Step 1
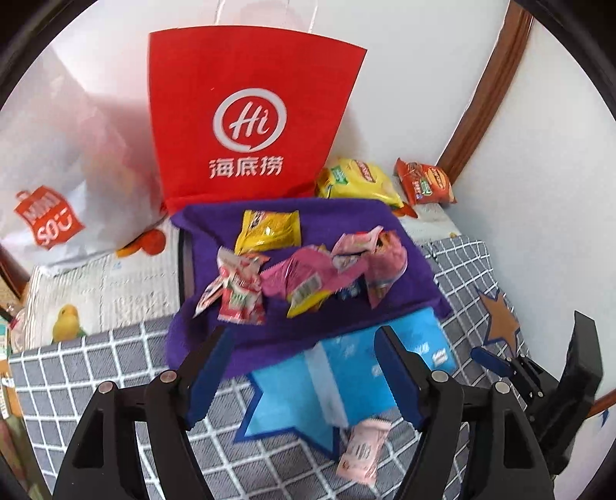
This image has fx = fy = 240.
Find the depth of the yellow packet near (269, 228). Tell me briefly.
Around 282 mm.
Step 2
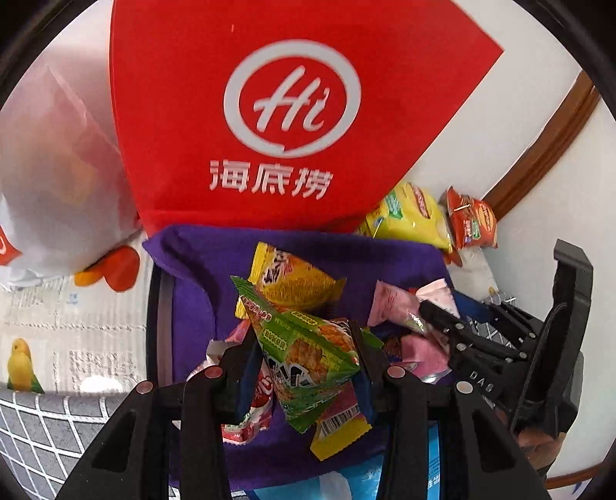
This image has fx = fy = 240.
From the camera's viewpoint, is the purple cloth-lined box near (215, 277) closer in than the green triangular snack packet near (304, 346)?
no
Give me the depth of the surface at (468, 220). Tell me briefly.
About 372 mm.
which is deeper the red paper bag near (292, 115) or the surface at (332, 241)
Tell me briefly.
It's the surface at (332, 241).
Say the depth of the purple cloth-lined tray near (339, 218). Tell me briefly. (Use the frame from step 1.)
Close to 379 mm.
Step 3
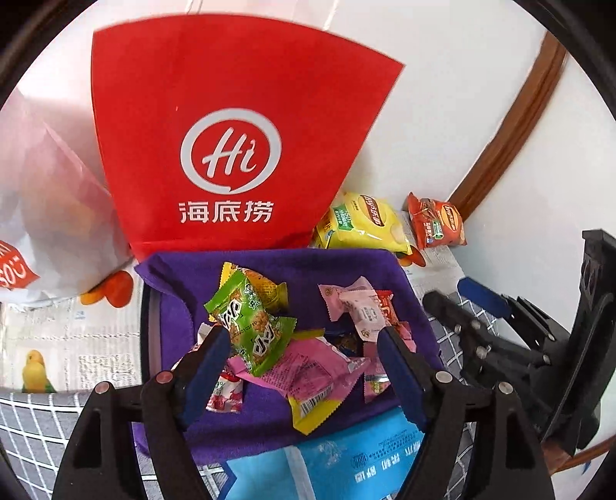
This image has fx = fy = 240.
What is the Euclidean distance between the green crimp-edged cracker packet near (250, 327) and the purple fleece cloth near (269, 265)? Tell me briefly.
They're about 112 mm apart.
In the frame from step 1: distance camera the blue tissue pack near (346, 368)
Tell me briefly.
Roughly 197 mm.
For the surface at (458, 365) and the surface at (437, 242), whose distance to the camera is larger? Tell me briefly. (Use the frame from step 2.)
The surface at (437, 242) is further.
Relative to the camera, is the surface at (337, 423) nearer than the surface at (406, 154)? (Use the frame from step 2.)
yes
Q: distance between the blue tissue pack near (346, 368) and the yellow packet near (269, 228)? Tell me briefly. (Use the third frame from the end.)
It's about 180 mm.
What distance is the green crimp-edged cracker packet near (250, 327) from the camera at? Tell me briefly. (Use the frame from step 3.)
Maybe 187 mm.
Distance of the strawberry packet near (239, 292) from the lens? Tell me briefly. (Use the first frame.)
I'd estimate 225 mm.
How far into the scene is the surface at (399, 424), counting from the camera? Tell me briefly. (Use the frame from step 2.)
51 mm or so.
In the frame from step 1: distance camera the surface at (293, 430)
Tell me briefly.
Maybe 202 mm.
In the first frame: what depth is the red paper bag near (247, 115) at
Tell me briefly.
Close to 219 mm.
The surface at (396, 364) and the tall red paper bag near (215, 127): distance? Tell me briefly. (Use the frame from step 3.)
approx 188 mm
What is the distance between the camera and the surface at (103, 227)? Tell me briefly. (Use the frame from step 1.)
I'd say 211 mm.
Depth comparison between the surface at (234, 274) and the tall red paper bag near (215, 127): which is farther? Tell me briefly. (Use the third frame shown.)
The surface at (234, 274), by depth.
